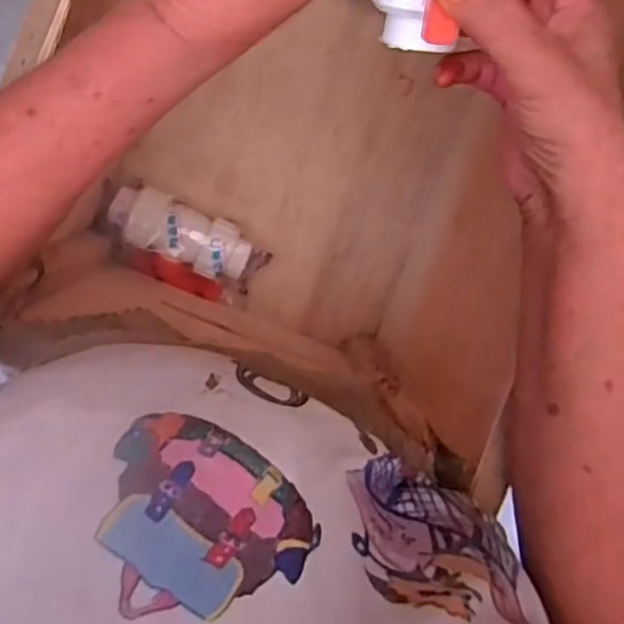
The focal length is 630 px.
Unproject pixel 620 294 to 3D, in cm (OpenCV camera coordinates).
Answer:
(12.2, -1.1, 27.7)

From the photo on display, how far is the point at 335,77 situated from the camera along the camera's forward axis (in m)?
0.538

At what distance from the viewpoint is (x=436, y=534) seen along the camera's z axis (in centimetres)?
28.4

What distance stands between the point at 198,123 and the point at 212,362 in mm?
319

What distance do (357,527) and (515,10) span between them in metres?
0.198

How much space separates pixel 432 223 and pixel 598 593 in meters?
0.327

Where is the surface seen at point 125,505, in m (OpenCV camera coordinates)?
(-0.056, 0.054, 0.193)

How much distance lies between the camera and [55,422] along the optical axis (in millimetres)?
216

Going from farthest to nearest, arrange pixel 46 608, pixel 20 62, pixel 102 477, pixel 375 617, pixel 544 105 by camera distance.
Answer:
pixel 20 62, pixel 544 105, pixel 375 617, pixel 102 477, pixel 46 608

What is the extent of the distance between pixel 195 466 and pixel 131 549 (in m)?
0.039

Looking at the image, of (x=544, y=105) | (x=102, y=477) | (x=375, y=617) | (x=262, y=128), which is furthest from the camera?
(x=262, y=128)

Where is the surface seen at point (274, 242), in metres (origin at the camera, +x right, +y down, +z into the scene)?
(-0.036, -0.067, 0.565)

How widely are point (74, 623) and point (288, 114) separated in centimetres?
45.5

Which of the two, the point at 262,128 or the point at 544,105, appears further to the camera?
the point at 262,128

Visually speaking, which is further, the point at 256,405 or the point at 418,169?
the point at 418,169

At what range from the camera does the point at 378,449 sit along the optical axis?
0.967 ft

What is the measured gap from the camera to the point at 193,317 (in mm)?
486

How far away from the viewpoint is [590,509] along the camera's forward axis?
30.3 cm

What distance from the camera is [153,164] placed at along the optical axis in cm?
53.0

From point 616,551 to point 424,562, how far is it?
0.092 meters

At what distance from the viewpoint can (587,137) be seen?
9.88 inches

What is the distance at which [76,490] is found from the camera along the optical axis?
0.191 meters

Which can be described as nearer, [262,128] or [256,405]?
[256,405]
